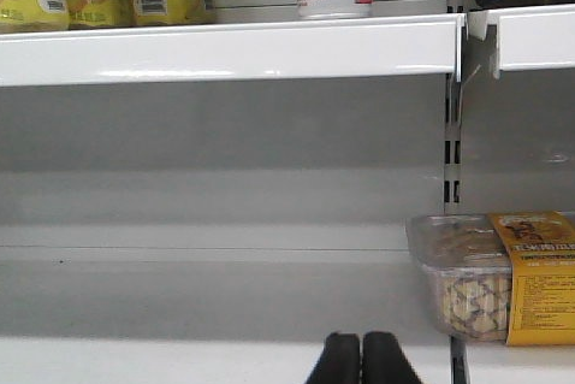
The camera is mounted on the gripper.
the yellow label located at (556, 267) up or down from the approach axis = down
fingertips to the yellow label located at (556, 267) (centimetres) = 42.7
